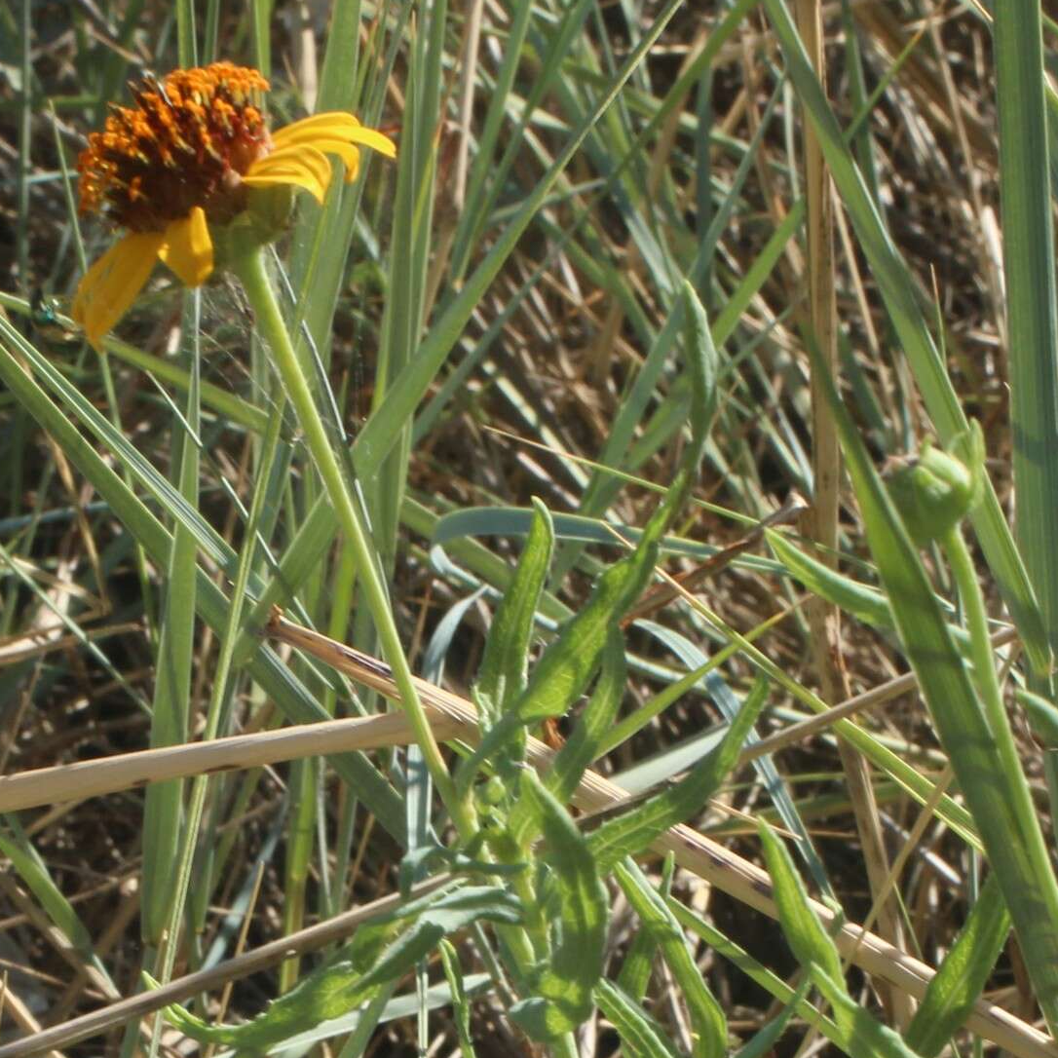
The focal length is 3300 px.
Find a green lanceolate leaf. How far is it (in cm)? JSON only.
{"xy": [968, 720], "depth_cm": 26.5}
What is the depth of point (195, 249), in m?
0.290
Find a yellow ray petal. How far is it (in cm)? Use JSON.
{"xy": [332, 133], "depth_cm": 30.0}
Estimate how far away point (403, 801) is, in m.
0.372
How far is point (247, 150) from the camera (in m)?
0.295
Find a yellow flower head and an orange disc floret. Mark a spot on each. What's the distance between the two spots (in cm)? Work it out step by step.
Yellow flower head: at (196, 175), depth: about 29.1 cm
Orange disc floret: at (176, 149), depth: about 28.9 cm
Gap in the image plane: about 0.2 cm
Depth gap = 29.1 - 28.9 = 0.2 cm
Distance = sqrt(gap in the image plane^2 + depth gap^2) = sqrt(0.2^2 + 0.2^2) = 0.3 cm
